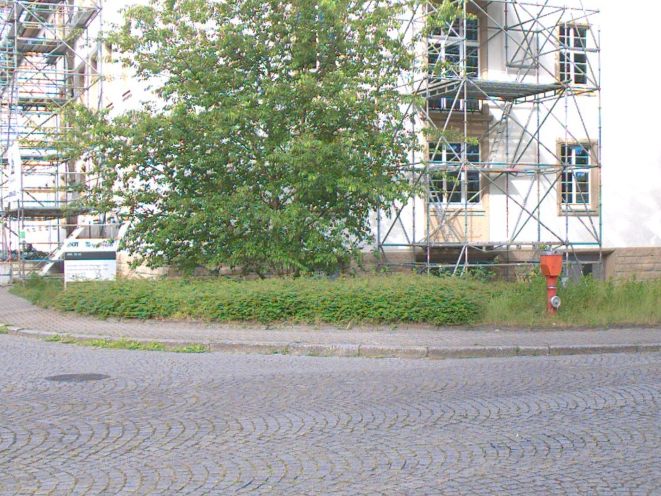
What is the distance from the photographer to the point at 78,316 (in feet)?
70.4

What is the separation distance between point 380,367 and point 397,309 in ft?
13.9

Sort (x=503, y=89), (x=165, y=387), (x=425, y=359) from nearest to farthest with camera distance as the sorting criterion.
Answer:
(x=165, y=387), (x=425, y=359), (x=503, y=89)

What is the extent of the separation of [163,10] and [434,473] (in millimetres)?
18816

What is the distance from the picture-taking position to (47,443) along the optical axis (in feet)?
26.5

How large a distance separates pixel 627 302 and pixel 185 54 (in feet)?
33.7

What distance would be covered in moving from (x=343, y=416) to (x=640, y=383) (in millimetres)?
3380

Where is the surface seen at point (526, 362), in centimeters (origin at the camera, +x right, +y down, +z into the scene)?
(243, 135, 1273)

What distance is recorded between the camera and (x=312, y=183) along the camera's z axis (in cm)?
2026

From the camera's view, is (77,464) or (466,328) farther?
(466,328)

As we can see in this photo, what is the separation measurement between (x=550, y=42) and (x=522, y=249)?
6045 millimetres

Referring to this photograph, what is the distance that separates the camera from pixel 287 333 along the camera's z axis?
16862mm

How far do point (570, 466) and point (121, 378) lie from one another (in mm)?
6532

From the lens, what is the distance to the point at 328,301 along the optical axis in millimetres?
17639

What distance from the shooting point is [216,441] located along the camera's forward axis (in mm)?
7969

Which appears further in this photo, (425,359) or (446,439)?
(425,359)

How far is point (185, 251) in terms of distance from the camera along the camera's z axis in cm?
2706

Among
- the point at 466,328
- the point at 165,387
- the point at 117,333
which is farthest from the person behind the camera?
the point at 117,333

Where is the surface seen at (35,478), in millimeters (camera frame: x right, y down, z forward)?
(-1903, 1427, 6881)

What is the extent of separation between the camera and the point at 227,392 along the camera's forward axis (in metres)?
10.4

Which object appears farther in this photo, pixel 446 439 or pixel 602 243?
pixel 602 243

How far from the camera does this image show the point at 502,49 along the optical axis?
30.4 meters

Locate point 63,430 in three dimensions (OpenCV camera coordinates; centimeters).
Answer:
(-214, 139, 851)
